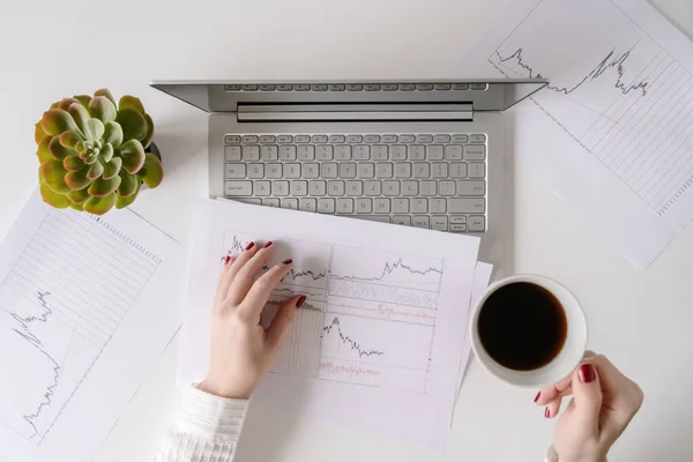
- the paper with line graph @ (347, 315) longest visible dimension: 11.4 inches
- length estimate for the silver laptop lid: 14.9 inches
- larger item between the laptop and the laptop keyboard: The laptop
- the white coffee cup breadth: 3.8 inches
